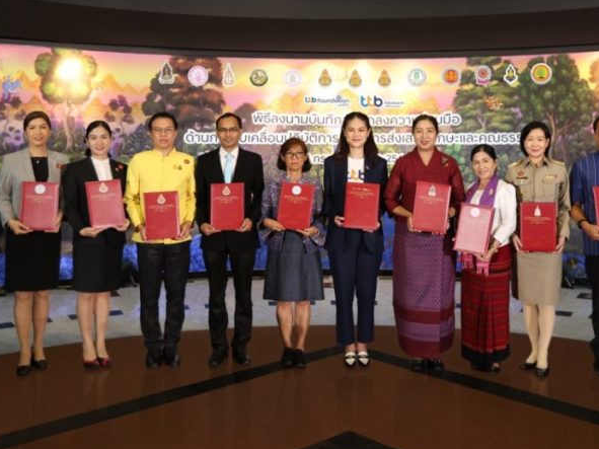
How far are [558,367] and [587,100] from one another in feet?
14.0

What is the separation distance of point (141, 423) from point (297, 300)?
3.84 feet

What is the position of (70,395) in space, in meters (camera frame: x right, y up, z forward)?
(-1.30, -0.98, 3.20)

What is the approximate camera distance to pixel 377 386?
3201 millimetres

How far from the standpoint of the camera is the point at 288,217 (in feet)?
11.1

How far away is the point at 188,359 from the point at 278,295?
2.82 ft

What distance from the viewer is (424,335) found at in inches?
131

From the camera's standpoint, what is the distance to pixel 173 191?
3.40 metres

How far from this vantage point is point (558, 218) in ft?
10.8

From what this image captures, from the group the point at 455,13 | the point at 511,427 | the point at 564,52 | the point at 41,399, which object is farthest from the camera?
the point at 564,52

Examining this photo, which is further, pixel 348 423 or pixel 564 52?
pixel 564 52

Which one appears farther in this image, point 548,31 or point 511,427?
point 548,31

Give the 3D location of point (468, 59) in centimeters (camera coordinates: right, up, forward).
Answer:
(223, 217, 695)

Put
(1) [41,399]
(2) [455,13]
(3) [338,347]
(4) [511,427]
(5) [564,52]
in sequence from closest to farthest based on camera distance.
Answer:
(4) [511,427]
(1) [41,399]
(3) [338,347]
(2) [455,13]
(5) [564,52]

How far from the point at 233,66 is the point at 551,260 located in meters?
5.11

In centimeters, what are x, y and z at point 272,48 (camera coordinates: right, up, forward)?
(-33, 222, 680)

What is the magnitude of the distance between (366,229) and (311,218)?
372 millimetres

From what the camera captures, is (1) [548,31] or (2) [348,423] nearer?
(2) [348,423]

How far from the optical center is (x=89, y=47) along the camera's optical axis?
6712 mm

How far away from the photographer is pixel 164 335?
3.68m

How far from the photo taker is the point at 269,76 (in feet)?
23.6

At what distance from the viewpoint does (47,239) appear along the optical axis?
3.54 m

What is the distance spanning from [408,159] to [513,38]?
3.65 meters
